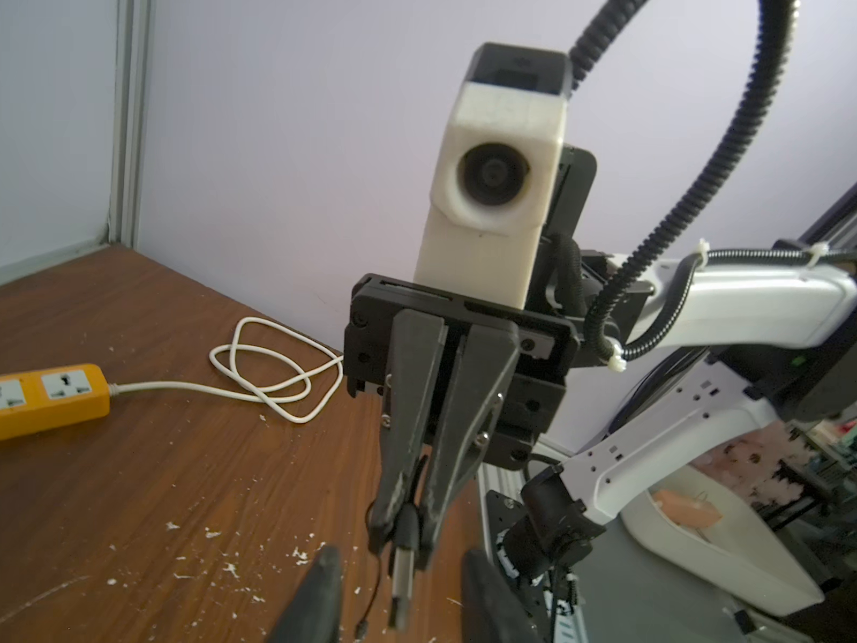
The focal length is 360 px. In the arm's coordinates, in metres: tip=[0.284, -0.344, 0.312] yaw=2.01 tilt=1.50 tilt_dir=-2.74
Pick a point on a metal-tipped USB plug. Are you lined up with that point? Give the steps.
Metal-tipped USB plug: at (403, 582)
Where the gripper would land if lowered vertically: (397, 554)
Offset right in the image ~ 0.002 m
Offset up in the image ~ -0.007 m
Image right, in the arm's axes = (cos(yaw), sin(yaw)) = (cos(2.01), sin(2.01)) = (-0.425, 0.905)
Image up, in the arm's axes = (-sin(yaw), cos(yaw)) = (-0.905, -0.425)
Move = offset right * image right + offset up * image up = 0.002 * (-0.425, 0.905) + (-0.007) * (-0.905, -0.425) = (0.005, 0.005) m
Goal = tip + move = (0.284, -0.344) + (0.005, 0.005) = (0.289, -0.339) m
Distance to move = sqrt(0.005**2 + 0.005**2) = 0.007 m
Lined up (within 0.02 m)? 0.007 < 0.02, so yes
